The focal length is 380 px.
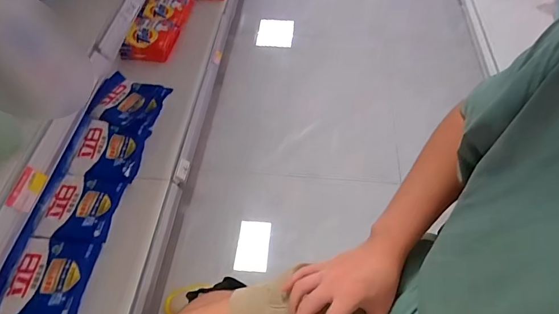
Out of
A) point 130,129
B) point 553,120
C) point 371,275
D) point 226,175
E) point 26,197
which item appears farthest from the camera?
point 226,175

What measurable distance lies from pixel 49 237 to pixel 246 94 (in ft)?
3.242

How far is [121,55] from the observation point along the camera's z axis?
1.424 m

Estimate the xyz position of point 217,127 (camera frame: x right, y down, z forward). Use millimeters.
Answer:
(-256, -120, 1541)

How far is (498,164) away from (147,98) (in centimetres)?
116.3

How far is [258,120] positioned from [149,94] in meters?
0.530

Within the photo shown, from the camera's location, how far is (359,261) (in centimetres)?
48.9

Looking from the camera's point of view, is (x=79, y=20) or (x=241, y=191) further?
(x=241, y=191)

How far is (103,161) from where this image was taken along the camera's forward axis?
45.96 inches

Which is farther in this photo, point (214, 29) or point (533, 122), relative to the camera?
point (214, 29)

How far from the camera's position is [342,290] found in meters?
0.464

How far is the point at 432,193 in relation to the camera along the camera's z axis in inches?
19.27

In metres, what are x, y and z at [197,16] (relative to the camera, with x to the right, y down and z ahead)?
(-0.348, -0.598, 1.598)

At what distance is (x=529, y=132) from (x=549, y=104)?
2.9 cm

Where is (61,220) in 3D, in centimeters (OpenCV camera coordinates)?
(-60.8, 17.8, 104.5)

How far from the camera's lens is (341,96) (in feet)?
7.054

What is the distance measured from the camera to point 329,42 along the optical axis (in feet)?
5.957

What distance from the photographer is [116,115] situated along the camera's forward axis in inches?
48.66

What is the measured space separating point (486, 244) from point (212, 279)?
3.251ft

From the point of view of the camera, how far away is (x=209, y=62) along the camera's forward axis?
152.0 centimetres

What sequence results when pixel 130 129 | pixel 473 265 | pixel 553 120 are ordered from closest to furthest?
pixel 553 120, pixel 473 265, pixel 130 129

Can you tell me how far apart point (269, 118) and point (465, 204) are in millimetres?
1342

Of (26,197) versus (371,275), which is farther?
(26,197)
